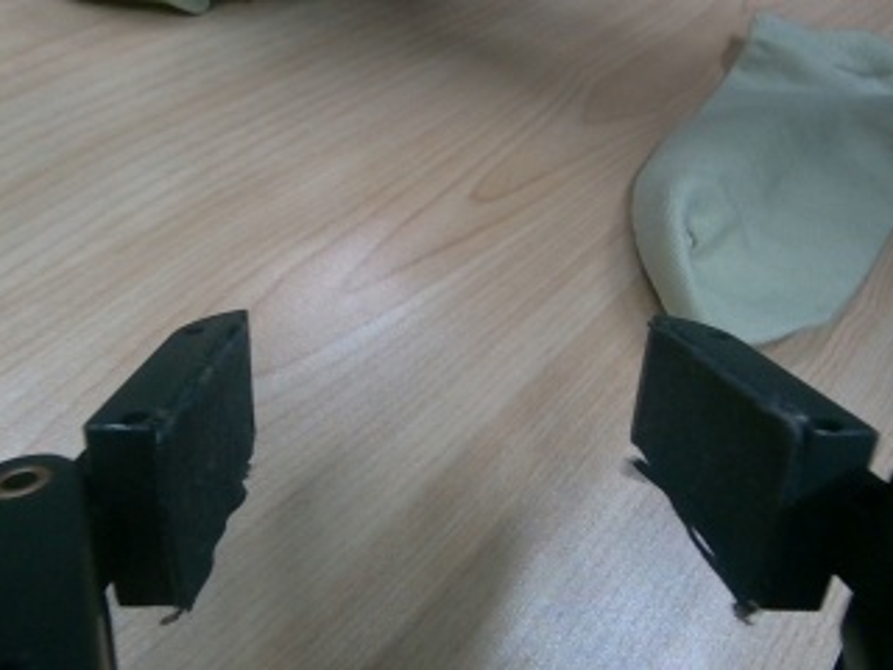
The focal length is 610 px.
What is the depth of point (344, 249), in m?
0.154
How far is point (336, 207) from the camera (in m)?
0.162
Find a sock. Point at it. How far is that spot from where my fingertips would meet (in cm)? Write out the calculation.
Where the fingertips would meet: at (442, 375), depth ~ 11.4 cm
Sock: at (779, 188), depth ~ 18.6 cm
Forward = object depth - fingertip depth = 18.6 - 11.4 = 7.2 cm
Right of the fingertips ~ 11.1 cm
Down from the fingertips ~ -5.3 cm
Total distance = sqrt(forward**2 + right**2 + down**2) = sqrt(7.2**2 + 11.1**2 + (-5.3)**2) = 14.3 cm
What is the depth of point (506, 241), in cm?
16.4
